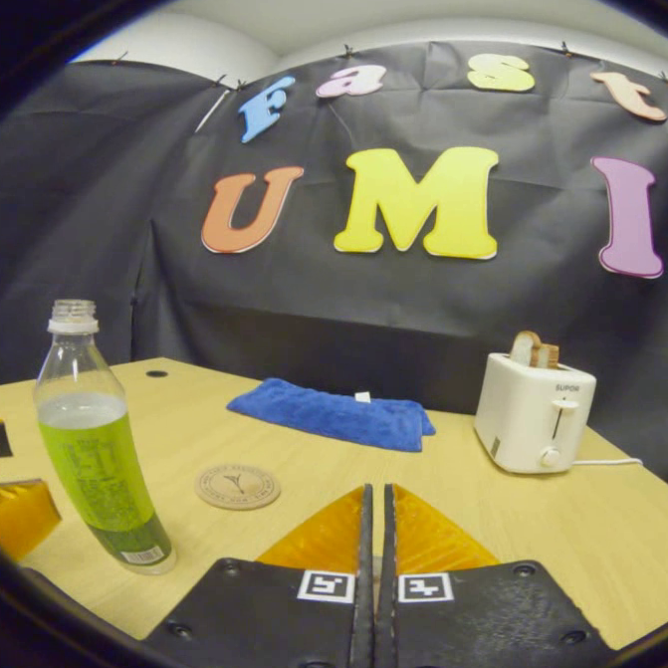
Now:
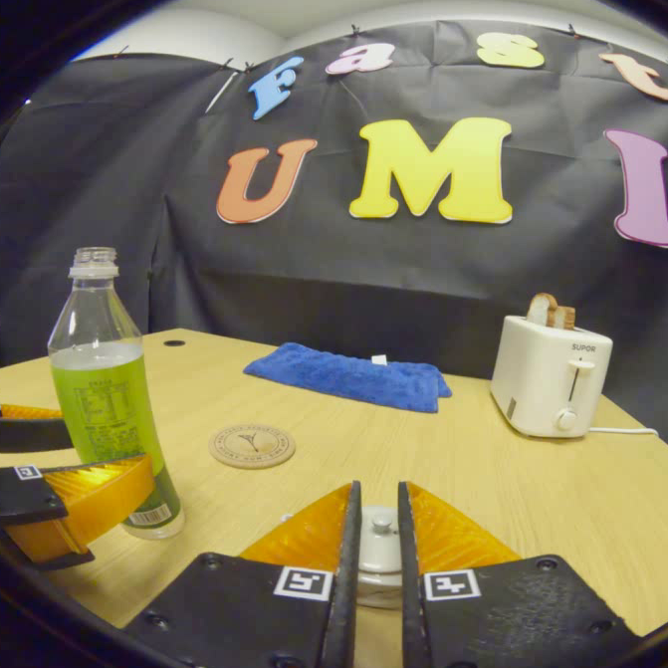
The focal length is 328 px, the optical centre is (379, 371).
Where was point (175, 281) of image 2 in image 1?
[159, 308]
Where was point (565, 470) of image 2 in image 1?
[550, 507]
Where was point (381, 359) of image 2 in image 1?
[365, 397]
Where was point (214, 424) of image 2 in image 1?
[199, 464]
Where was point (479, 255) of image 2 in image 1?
[463, 290]
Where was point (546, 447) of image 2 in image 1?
[529, 482]
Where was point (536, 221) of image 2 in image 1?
[520, 255]
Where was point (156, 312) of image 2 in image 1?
[139, 339]
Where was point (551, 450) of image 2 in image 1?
[534, 485]
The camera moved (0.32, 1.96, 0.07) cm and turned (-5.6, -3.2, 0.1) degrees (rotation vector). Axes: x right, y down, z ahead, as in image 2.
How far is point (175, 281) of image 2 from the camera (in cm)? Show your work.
Match in image 1: (159, 308)
Lens distortion: too large to triangulate
Depth by eye ≈ 100.2 cm
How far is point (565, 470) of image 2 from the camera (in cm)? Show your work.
Match in image 1: (550, 507)
Lens distortion: too large to triangulate
Depth by eye ≈ 32.0 cm
